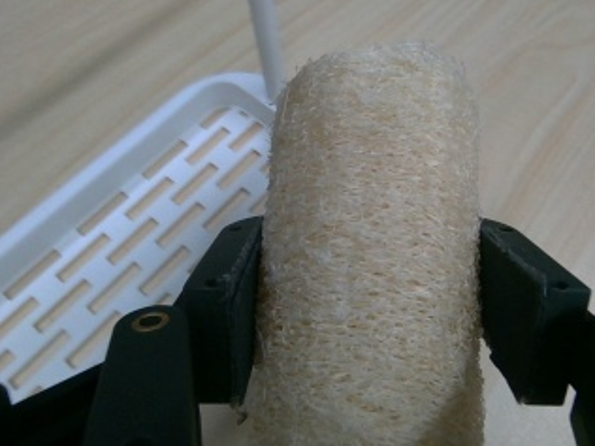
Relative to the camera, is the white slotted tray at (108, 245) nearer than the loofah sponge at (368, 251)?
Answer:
No.
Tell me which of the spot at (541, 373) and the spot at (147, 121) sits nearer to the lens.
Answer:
The spot at (541, 373).
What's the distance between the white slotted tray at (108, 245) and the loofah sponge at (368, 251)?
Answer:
About 12.7 centimeters.
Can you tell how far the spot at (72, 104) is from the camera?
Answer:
About 18.8 centimeters.
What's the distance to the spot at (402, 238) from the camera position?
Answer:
About 6.1 centimeters.
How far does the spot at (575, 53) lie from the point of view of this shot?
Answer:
About 18.6 centimeters.
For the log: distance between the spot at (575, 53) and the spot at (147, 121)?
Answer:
About 19.8 centimeters.
